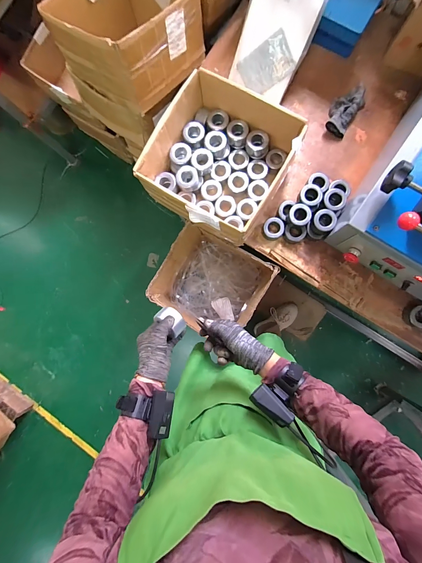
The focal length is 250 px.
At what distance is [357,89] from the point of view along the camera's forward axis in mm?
733

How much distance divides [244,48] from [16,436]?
2.055 m

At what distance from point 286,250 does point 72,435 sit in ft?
5.184

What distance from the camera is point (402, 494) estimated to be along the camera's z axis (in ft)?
0.891

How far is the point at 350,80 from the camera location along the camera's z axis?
0.754 meters

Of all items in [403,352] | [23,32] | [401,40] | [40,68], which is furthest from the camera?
[23,32]

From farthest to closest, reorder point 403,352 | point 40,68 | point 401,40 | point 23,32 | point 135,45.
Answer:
1. point 23,32
2. point 403,352
3. point 40,68
4. point 401,40
5. point 135,45

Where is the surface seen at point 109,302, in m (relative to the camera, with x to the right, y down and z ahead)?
(-0.586, 0.119, 1.473)

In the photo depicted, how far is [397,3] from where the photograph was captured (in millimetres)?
737

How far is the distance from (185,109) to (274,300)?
960 millimetres

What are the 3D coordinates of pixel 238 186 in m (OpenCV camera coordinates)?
(0.082, -0.278, 0.750)

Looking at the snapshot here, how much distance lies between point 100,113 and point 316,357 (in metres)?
1.426

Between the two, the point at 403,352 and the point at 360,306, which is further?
the point at 403,352

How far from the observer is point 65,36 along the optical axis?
0.656 metres

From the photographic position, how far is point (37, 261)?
1526 mm

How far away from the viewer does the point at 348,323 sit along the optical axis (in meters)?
1.306

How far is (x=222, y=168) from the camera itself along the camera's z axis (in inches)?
29.94

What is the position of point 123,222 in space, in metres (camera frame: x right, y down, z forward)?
(-0.501, -0.340, 1.462)

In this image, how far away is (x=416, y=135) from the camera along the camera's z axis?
1.811 feet

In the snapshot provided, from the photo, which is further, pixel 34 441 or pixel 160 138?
pixel 34 441

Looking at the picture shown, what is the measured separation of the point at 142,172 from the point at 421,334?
88.0cm

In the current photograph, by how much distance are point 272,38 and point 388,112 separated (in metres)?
0.399

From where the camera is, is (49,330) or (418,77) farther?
(49,330)
